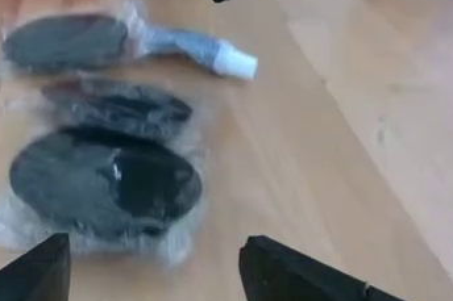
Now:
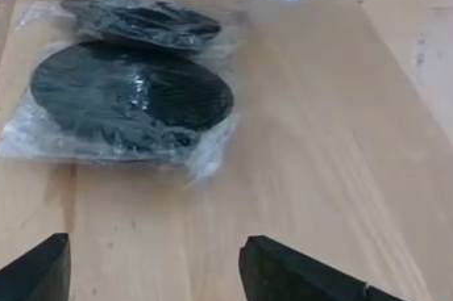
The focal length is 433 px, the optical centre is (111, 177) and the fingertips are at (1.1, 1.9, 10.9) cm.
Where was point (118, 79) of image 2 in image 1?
[93, 166]
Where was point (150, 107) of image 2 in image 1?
[124, 194]
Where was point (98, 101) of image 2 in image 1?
[74, 189]
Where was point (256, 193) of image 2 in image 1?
[225, 277]
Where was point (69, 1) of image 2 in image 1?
[48, 90]
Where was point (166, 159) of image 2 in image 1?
[138, 247]
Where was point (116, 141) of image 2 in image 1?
[89, 229]
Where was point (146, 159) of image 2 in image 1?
[118, 248]
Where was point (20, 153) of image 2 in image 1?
out of view
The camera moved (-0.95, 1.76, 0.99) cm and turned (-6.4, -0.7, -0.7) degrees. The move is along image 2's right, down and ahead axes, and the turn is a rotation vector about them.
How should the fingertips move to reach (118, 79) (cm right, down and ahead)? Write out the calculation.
In image 1: (93, 166)
Lens distortion: small
Corrected for the turn = (93, 166) rotated by (6.4, 0.7, 0.7) degrees = (99, 117)
Disparity in y = 117 - 79 = 38 px
Pixels from centre = 117 - 177 = -60 px
Depth = (focal length * move down - pixels from centre * move ahead) / disparity = (433 * 1.76 - (-60) * 0.99) / 38 = (762.08 - (-59.4)) / 38 = 821.48 / 38 = 21.6 cm
Right of the camera = (x - centre x) * depth / focal length = (118 - 111) * 21.6 / 433 = 0.3 cm
Down from the camera = (y - centre y) * depth / focal length = (79 - 177) * 21.6 / 433 = -4.9 cm
From the fingertips = (right, down, depth) - fingertips = (0.3, -4.9, 21.6) - (1.1, 1.9, 10.9) = (-0.8, -6.8, 10.7) cm
Between the fingers? no
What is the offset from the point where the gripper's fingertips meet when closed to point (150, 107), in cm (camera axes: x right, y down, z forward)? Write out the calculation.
In image 1: (124, 194)
Lens distortion: small
Corrected for the turn = (124, 194) rotated by (6.4, 0.7, 0.7) degrees = (129, 146)
Disparity in y = 146 - 107 = 39 px
Pixels from centre = 146 - 177 = -31 px
Depth = (focal length * move down - pixels from centre * move ahead) / disparity = (433 * 1.76 - (-31) * 0.99) / 39 = (762.08 - (-30.69)) / 39 = 792.77 / 39 = 20.3 cm
Right of the camera = (x - centre x) * depth / focal length = (150 - 111) * 20.3 / 433 = 1.8 cm
Down from the camera = (y - centre y) * depth / focal length = (107 - 177) * 20.3 / 433 = -3.3 cm
From the fingertips = (right, down, depth) - fingertips = (1.8, -3.3, 20.3) - (1.1, 1.9, 10.9) = (0.7, -5.2, 9.4) cm
Between the fingers? no
